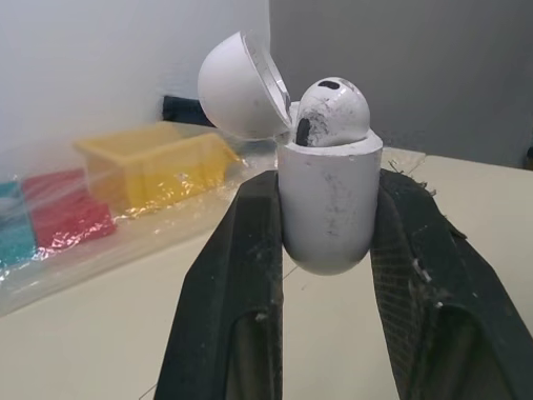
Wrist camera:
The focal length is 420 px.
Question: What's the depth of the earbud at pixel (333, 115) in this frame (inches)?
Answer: approx. 3.0 inches

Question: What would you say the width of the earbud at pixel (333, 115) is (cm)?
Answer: approx. 1.4 centimeters

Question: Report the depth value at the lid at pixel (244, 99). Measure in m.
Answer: approx. 0.075 meters

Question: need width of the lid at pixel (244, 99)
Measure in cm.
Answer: approx. 1.6 centimeters

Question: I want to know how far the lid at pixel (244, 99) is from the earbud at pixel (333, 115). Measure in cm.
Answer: approx. 1.6 centimeters

